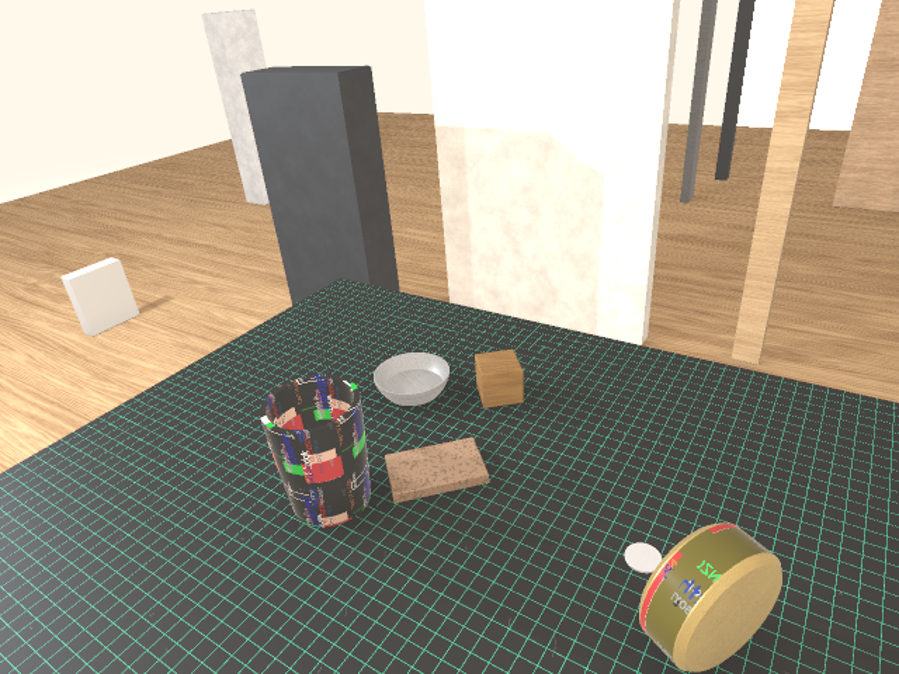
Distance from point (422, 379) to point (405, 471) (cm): 14.7
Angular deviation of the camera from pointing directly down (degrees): 60
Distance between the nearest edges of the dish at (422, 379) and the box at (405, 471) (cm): 6.8
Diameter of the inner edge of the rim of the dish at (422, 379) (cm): 7.7
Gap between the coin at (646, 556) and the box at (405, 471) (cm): 12.3
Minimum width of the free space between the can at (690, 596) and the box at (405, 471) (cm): 17.4
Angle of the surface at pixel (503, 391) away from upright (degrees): 0
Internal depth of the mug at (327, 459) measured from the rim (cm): 9.4
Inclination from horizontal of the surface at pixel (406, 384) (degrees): 0
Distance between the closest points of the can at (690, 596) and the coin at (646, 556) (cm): 3.6
